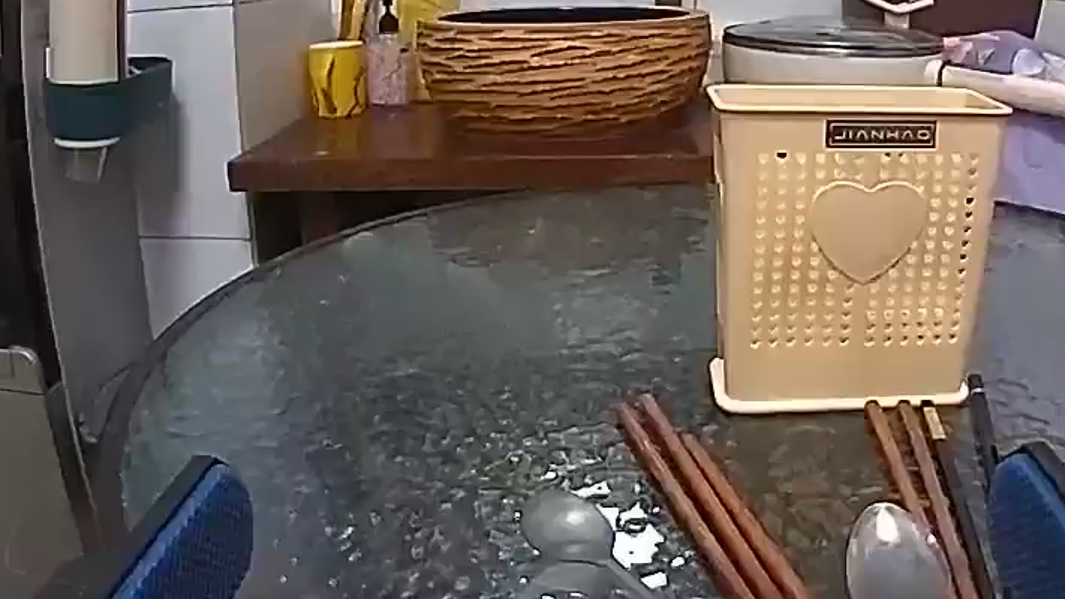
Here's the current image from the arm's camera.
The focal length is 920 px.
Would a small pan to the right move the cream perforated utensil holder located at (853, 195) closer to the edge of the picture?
No.
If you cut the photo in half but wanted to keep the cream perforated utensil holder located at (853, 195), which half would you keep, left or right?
Right.
